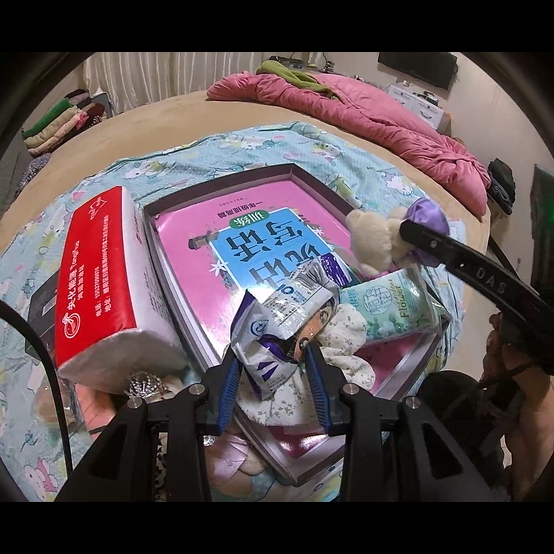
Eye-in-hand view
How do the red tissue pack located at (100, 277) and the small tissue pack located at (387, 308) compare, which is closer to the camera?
the red tissue pack
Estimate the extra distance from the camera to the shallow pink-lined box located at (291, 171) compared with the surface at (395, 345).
4.1 inches
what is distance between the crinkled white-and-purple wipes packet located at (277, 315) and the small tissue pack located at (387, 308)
3.9 inches
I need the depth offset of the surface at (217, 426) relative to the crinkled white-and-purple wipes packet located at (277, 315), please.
-1.8 inches
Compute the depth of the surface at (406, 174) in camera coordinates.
15.8 inches
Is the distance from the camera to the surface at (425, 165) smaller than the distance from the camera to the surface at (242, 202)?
no
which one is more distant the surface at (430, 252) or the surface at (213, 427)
the surface at (430, 252)
